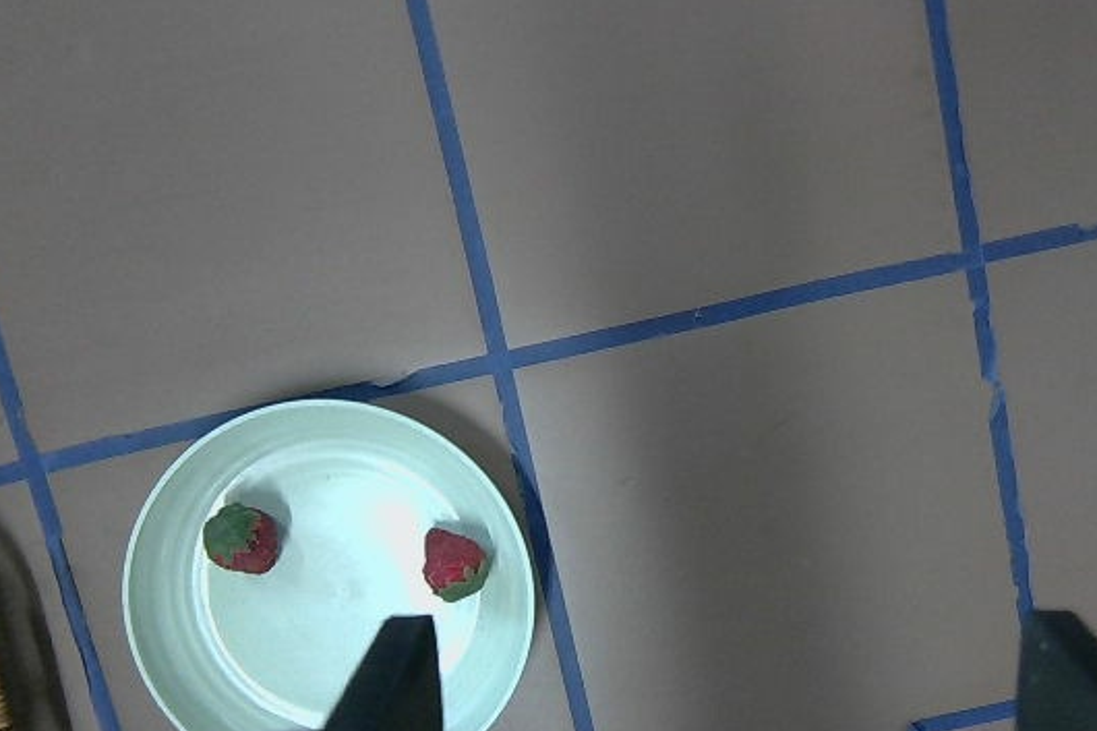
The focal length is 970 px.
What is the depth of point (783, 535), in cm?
49.3
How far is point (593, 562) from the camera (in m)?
0.493
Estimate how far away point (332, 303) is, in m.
0.472
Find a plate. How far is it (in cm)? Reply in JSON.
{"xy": [334, 634], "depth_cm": 49.0}
